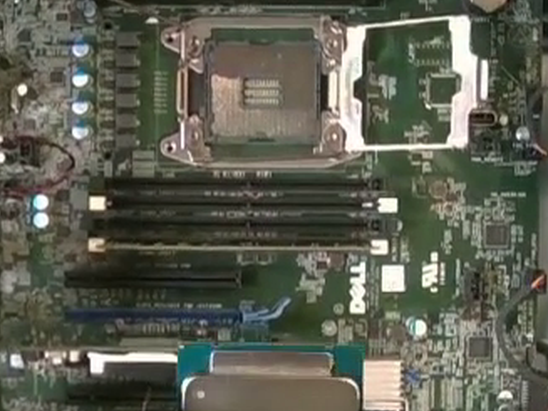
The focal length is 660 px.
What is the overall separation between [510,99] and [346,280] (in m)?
0.125

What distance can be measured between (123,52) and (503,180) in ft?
0.674

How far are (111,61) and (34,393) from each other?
0.177 m

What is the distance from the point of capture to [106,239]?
0.322m

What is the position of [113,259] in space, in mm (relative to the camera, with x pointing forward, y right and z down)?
(335, -83, 28)

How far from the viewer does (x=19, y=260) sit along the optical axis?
334 mm

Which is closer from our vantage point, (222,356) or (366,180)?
(222,356)

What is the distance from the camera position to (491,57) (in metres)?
0.351

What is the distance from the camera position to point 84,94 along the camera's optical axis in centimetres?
33.5

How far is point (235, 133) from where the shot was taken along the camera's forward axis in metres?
0.339

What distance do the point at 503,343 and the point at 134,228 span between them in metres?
0.196

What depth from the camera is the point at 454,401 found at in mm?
349

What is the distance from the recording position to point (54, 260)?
1.099 feet

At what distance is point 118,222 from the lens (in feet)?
1.071

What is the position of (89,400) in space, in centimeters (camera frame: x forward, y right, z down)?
(33.2, -9.5, 10.1)

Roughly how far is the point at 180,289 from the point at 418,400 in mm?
137

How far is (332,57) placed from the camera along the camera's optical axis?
0.339 metres

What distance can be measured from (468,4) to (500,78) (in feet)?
0.134

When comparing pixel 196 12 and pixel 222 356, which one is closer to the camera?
pixel 222 356

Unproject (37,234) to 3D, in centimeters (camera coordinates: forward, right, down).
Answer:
(33.4, -12.2, 1.5)

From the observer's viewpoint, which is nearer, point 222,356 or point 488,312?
point 222,356
